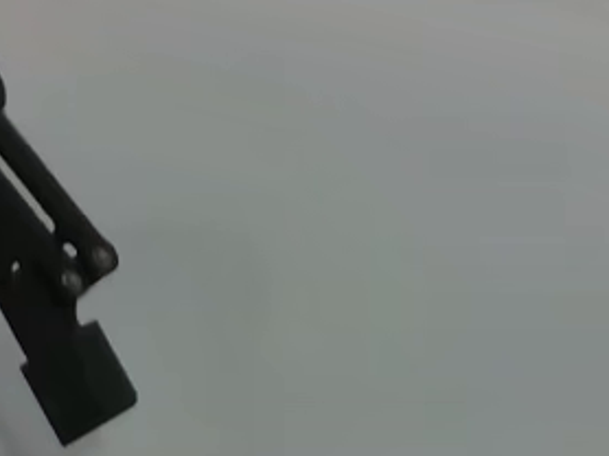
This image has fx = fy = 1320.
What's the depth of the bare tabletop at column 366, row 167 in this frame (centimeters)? 46.2
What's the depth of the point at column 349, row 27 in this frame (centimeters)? 52.6
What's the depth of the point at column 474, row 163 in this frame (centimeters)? 48.9
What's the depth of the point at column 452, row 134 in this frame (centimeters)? 49.7
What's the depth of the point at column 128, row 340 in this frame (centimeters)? 35.9
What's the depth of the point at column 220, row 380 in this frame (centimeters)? 36.2
